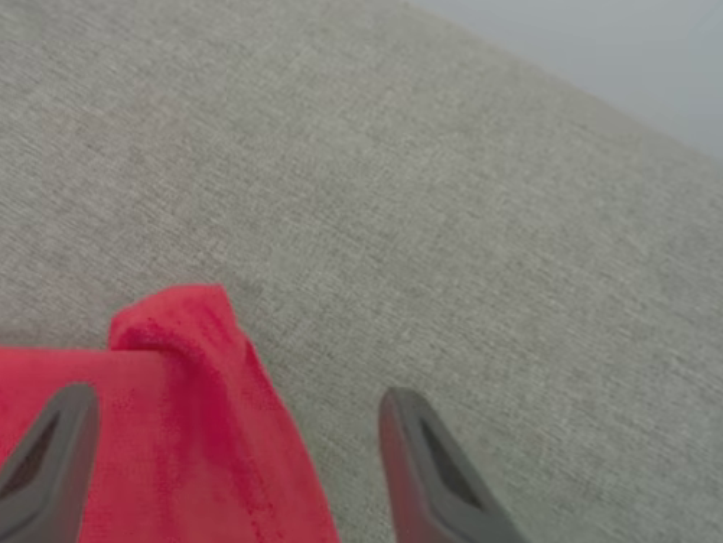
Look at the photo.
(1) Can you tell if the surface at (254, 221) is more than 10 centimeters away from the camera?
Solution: Yes
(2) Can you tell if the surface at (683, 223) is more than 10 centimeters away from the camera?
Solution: Yes
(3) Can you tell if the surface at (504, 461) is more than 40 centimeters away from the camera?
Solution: No
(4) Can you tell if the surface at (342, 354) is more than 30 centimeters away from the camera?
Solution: No
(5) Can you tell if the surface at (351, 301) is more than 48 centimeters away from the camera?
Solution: No
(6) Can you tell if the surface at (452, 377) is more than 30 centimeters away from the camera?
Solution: No
